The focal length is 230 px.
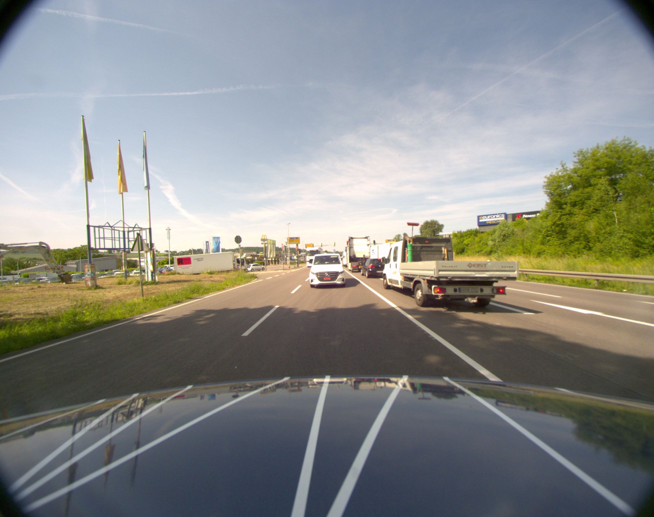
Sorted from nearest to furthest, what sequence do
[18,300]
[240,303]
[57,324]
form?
[57,324], [240,303], [18,300]

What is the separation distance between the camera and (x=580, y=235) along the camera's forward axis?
2381 cm

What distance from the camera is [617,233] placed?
66.5ft

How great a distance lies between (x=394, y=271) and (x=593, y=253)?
25105 mm

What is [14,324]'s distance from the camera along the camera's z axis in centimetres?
699

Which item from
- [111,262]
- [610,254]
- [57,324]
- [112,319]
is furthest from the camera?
[111,262]

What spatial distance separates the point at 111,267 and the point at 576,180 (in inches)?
4546

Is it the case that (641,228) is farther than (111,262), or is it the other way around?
(111,262)

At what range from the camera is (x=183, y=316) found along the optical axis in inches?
291

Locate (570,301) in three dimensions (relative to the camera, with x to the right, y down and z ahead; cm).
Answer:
(917, 151, 870)

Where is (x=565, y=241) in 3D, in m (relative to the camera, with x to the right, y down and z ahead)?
(25.96, -2.07, 25.10)

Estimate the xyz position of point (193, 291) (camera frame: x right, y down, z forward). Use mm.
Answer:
(-7001, 1579, 11914)

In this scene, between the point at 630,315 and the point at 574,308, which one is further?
the point at 574,308

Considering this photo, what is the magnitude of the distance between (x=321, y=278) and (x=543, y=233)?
114 feet

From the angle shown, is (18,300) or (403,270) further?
(18,300)

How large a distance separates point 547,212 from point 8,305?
5644 cm

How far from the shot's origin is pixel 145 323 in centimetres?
670

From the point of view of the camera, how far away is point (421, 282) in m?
6.57

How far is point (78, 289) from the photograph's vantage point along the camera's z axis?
15.3m

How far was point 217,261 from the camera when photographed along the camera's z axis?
105 ft

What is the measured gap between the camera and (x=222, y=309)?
8356mm

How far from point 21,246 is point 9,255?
2.75ft

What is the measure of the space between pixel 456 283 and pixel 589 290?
1169cm
